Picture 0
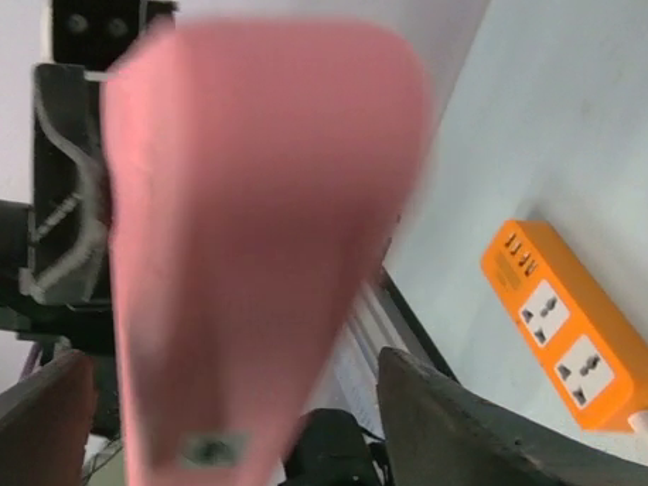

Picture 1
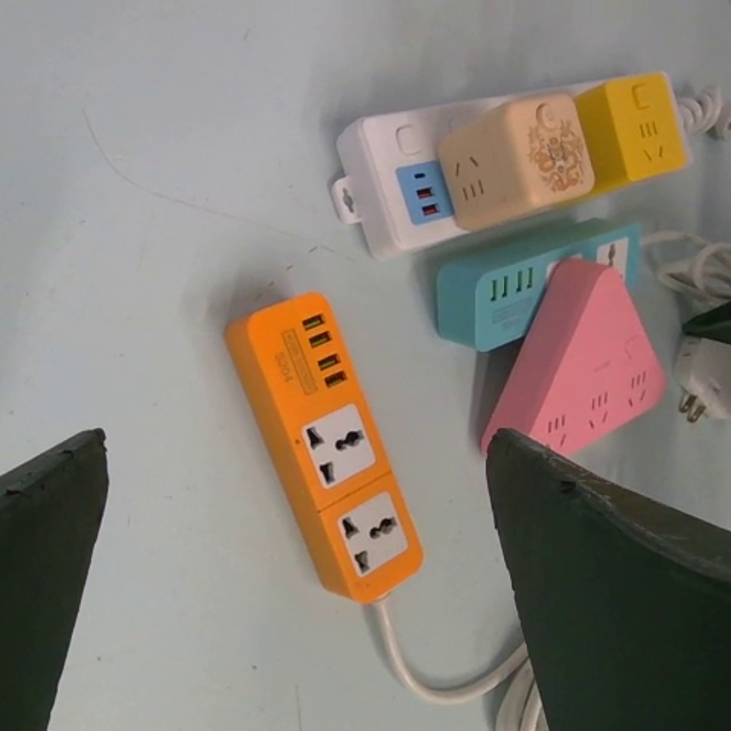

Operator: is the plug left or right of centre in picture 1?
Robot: right
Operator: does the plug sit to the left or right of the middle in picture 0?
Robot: right
